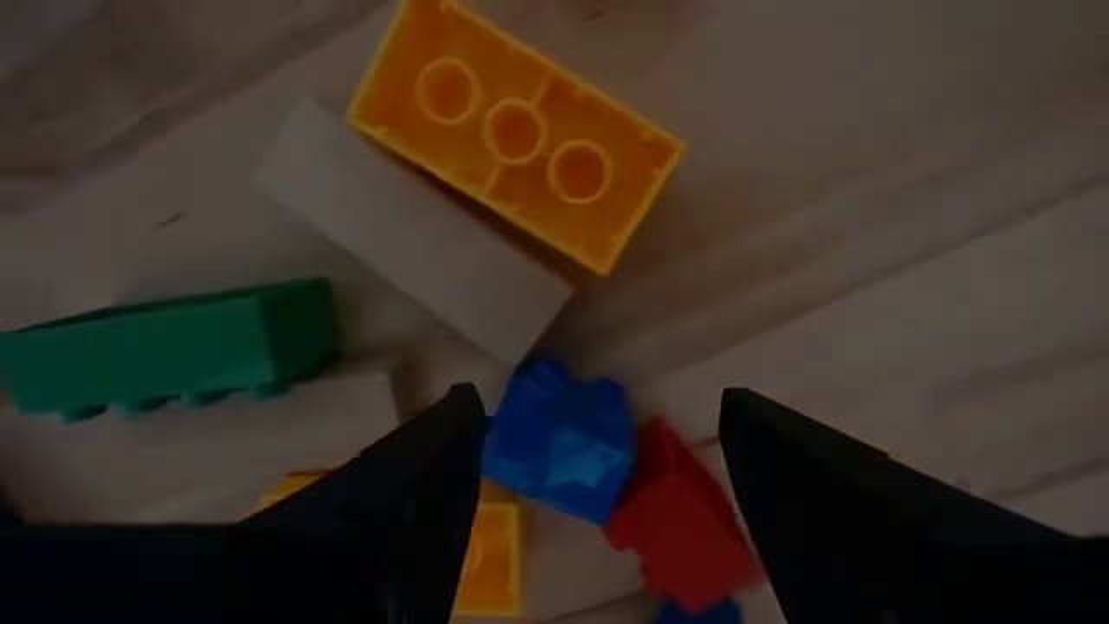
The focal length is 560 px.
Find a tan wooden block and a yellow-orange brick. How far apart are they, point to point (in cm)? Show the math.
Tan wooden block: at (416, 226), depth ≈ 12.8 cm
Yellow-orange brick: at (517, 129), depth ≈ 11.7 cm
Offset across the image ≈ 3.0 cm
Depth offset = 12.8 - 11.7 = 1.1 cm
Total distance = √(offset across the image² + depth offset²) = √(3.0² + 1.1²) = 3.2 cm
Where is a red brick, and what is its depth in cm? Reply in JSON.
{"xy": [683, 519], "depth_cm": 12.2}
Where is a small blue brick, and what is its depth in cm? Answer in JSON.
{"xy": [558, 441], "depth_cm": 11.9}
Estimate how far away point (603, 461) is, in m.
0.120
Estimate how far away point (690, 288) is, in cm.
14.2
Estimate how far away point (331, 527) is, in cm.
5.5
